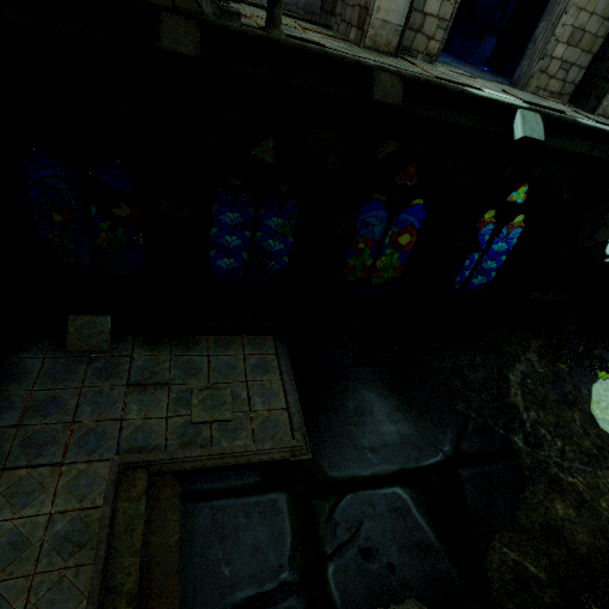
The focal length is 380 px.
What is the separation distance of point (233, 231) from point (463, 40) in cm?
1322

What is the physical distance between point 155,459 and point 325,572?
351 centimetres

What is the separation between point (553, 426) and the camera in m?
9.54

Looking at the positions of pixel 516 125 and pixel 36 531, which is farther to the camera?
pixel 516 125

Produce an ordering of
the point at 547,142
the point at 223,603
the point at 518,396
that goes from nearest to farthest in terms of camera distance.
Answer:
the point at 223,603
the point at 547,142
the point at 518,396

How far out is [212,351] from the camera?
9.15 meters

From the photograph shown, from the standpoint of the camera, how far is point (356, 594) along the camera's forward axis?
6111mm

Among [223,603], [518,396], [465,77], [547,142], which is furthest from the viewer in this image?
[518,396]

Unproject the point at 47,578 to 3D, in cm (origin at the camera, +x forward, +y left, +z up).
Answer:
(536, 351, -377)

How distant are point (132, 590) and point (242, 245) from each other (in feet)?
57.9

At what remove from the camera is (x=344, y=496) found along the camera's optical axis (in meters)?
7.32

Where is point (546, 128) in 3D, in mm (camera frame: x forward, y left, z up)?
(7695, -4958, 3584)

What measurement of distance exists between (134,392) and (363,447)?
16.1 feet

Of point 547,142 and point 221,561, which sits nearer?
point 221,561

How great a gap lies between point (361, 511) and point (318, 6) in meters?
12.1

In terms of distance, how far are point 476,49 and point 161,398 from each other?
15.6 m

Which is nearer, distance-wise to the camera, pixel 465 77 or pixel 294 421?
pixel 294 421

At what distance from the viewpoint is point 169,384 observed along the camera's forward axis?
8190mm

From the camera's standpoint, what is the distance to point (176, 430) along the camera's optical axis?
7.41 metres

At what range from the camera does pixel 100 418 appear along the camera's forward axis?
7282mm

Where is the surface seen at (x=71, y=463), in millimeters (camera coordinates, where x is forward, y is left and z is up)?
(6606, 3899, -2684)

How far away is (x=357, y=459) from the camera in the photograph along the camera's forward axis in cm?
799

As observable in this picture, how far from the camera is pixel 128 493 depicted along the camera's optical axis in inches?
254
